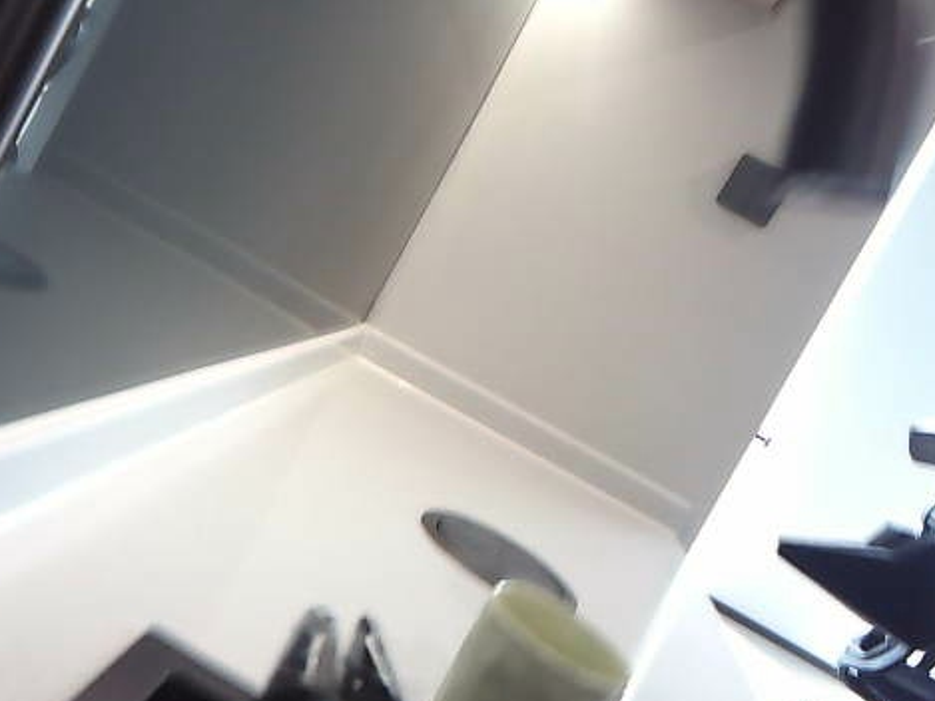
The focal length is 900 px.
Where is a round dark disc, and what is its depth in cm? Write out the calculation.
Location: (495, 554)
Edges: (421, 517), (577, 604)
Span in the image = √((577 − 421)² + (604 − 517)²) = 179 px
Actual span ≈ 16.9 cm
Depth = focal length × actual span ÷ span in the image = 900 × 16.9 ÷ 179 = 85.0 cm
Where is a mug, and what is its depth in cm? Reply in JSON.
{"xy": [525, 684], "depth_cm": 46.8}
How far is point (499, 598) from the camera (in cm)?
50.9
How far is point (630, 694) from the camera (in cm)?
72.2
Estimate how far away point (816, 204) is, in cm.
133.3
